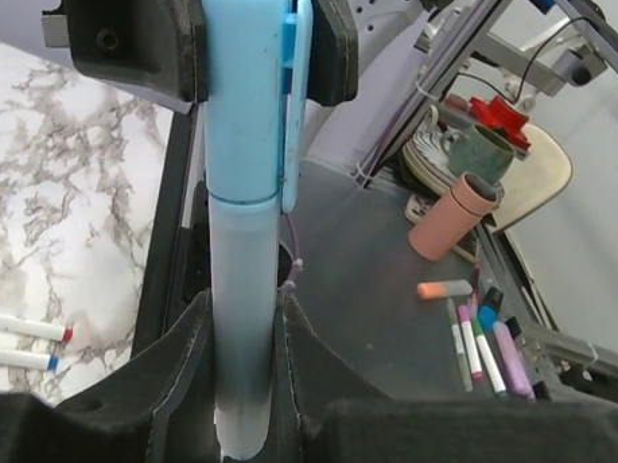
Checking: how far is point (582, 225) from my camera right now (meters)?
2.640m.

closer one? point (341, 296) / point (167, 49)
Point (167, 49).

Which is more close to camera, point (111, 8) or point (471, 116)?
Point (111, 8).

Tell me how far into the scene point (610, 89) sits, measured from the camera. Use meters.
2.761m.

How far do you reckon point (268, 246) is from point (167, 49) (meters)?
0.043m.

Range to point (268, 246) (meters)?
0.110m.

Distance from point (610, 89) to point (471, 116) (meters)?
1.754m.

